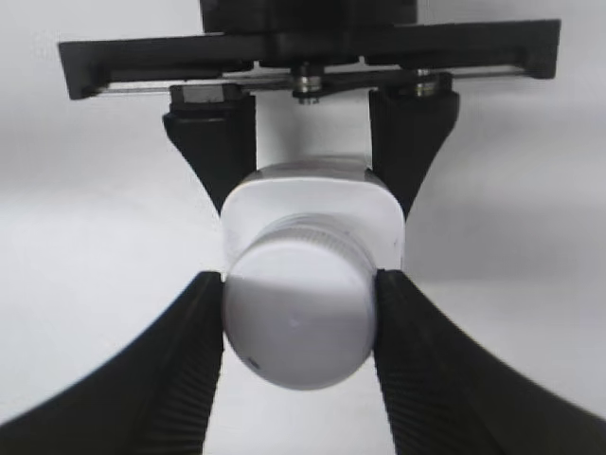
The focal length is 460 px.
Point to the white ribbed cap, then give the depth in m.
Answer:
(297, 325), 0.112 m

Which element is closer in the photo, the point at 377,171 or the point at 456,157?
the point at 377,171

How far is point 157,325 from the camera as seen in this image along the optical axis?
3.60 inches

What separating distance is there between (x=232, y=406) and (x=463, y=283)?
134 mm

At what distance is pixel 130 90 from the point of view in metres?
0.161

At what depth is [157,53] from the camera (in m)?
0.144

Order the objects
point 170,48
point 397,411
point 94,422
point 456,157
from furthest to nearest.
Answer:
1. point 456,157
2. point 170,48
3. point 397,411
4. point 94,422

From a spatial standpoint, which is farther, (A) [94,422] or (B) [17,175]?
(B) [17,175]

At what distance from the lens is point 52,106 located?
23.9 cm

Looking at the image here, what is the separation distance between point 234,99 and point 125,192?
113 mm

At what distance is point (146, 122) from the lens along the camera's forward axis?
9.29 inches

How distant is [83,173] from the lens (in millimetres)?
241

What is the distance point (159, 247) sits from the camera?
0.240 m

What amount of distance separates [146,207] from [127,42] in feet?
0.358

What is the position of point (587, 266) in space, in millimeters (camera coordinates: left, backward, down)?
(-135, -225, 27)

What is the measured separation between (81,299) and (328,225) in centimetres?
17.5

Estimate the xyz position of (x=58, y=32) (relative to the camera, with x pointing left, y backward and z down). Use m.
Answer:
(0.124, -0.236, -0.089)

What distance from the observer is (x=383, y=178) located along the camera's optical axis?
0.163 metres
